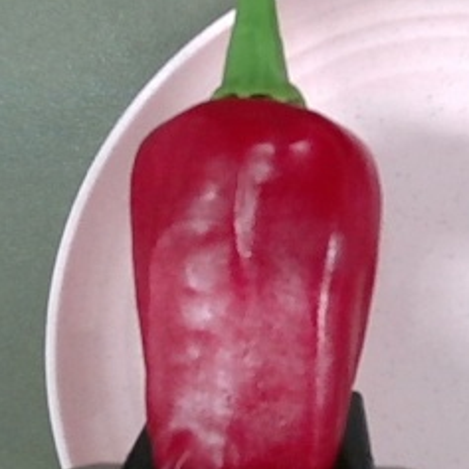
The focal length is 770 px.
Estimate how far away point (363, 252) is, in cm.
10.8
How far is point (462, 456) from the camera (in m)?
0.196
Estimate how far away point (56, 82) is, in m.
0.210
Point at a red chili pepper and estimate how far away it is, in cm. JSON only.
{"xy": [254, 196], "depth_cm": 10.3}
